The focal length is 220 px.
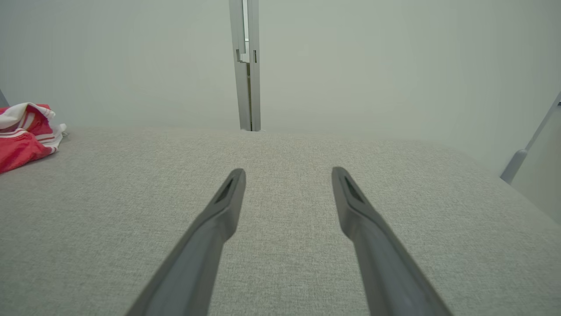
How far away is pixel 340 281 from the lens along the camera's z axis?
0.633ft

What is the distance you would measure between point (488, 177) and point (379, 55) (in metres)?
0.434

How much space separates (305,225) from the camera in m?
0.241

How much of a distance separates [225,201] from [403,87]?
0.744 m

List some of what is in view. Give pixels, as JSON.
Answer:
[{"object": "garment", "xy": [22, 136]}]

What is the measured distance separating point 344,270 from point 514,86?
2.776 feet

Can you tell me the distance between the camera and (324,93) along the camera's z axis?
696 mm

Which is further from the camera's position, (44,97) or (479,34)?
(44,97)

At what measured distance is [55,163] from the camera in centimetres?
33.1

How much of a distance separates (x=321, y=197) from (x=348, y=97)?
51.0cm

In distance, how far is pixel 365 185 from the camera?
0.305 meters

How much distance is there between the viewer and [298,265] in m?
0.203

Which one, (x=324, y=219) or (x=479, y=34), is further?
(x=479, y=34)

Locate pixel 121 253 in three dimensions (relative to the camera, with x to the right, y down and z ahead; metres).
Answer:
(-0.154, 0.093, 0.206)

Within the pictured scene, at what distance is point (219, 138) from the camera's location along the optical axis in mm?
419

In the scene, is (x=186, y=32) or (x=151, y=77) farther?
(x=151, y=77)

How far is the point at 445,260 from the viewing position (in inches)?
8.34

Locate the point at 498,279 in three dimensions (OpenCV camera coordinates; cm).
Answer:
(21.2, 11.8, 19.7)
